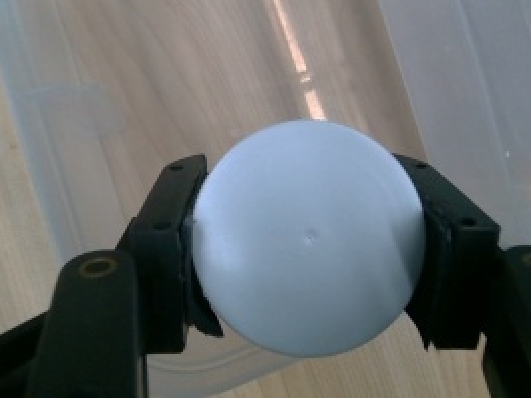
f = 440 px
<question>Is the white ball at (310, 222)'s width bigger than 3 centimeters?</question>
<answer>Yes</answer>
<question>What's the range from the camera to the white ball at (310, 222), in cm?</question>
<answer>Roughly 7.9 centimeters.</answer>
